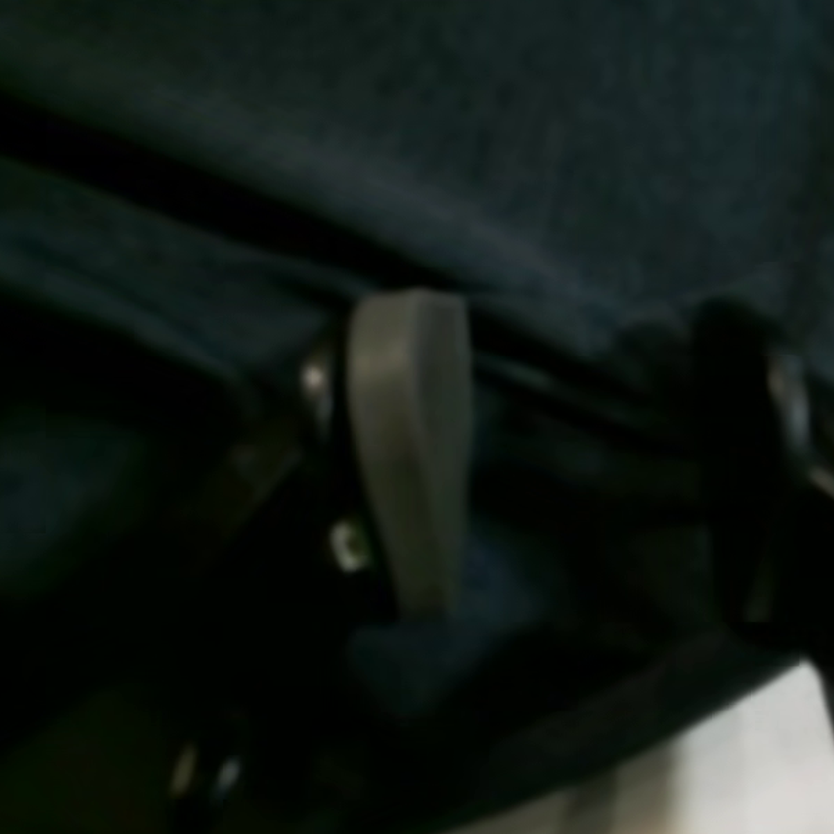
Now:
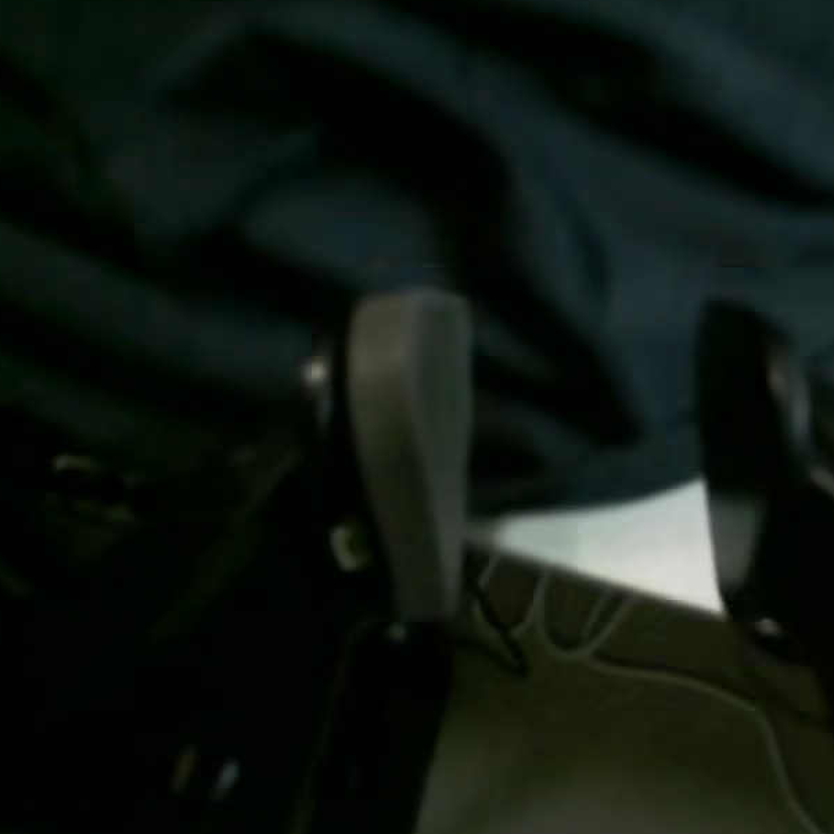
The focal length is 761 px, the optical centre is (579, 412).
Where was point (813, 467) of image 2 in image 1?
on the gripper
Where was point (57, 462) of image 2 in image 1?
out of view
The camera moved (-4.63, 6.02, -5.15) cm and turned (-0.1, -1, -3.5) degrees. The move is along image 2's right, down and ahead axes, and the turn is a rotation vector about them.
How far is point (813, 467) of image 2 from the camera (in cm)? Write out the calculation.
Same point in image 1: it moves with the camera, so can't triangulate
Depth by eye: about 8.0 cm
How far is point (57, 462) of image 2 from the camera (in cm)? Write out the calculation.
Same point in image 1: out of view, so can't triangulate
Depth by eye: about 14.6 cm
